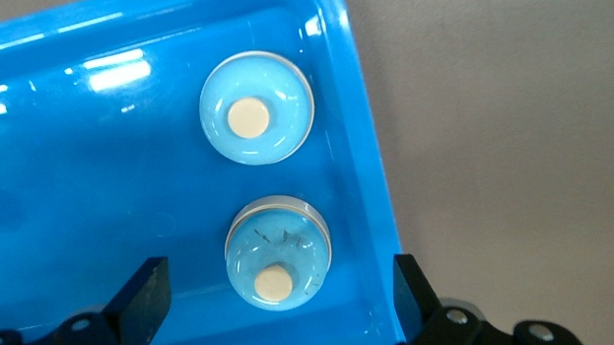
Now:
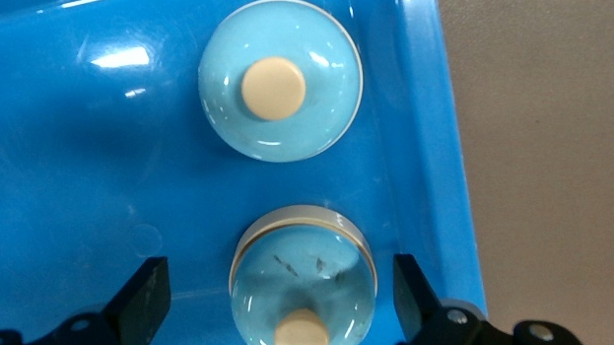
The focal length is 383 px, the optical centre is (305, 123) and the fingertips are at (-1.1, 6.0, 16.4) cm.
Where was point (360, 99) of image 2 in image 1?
[313, 117]
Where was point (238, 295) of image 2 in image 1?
[231, 260]
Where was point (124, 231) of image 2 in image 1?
[146, 218]
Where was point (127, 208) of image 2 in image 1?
[148, 201]
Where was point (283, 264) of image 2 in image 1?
[261, 235]
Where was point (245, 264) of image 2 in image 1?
[235, 238]
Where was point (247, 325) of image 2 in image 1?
[237, 281]
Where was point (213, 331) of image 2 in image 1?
[215, 292]
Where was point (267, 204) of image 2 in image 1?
[251, 195]
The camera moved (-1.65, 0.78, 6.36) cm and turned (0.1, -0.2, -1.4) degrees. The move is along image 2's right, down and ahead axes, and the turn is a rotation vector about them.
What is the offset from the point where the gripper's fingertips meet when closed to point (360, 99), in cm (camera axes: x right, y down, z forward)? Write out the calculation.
Match in image 1: (313, 117)
Lens distortion: small
With the camera's turn undone = (313, 117) rotated by (-0.1, 0.2, 1.4) degrees = (314, 118)
Parallax in x = 314 - 360 = -46 px
Pixels from centre = 314 - 305 = 9 px
Depth = (focal length * move right - pixels from centre * move ahead) / parallax = (383 * (-1.65) - 9 * 6.36) / (-46) = (-631.95 - 57.24) / (-46) = -689.19 / (-46) = 15.0 cm
Right of the camera = (x - centre x) * depth / focal length = (360 - 305) * 15.0 / 383 = 2.2 cm
Down from the camera = (y - centre y) * depth / focal length = (99 - 123) * 15.0 / 383 = -0.9 cm
From the fingertips = (right, down, depth) - fingertips = (2.2, -0.9, 15.0) - (-1.1, 6.0, 16.4) = (3.3, -6.9, -1.4) cm
Between the fingers? no
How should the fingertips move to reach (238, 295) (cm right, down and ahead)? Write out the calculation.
Match in image 1: (231, 260)
Lens distortion: small
With the camera's turn undone = (231, 260) rotated by (-0.1, 0.2, 1.4) degrees = (229, 259)
Parallax in y = 259 - 295 = -36 px
Pixels from centre = 259 - 123 = 136 px
Depth = (focal length * move down - pixels from centre * move ahead) / parallax = (383 * 0.78 - 136 * 6.36) / (-36) = (298.74 - 864.96) / (-36) = -566.22 / (-36) = 15.7 cm
Right of the camera = (x - centre x) * depth / focal length = (238 - 305) * 15.7 / 383 = -2.7 cm
Down from the camera = (y - centre y) * depth / focal length = (295 - 123) * 15.7 / 383 = 7.1 cm
From the fingertips = (right, down, depth) - fingertips = (-2.7, 7.1, 15.7) - (-1.1, 6.0, 16.4) = (-1.6, 1.1, -0.7) cm
Between the fingers? maybe
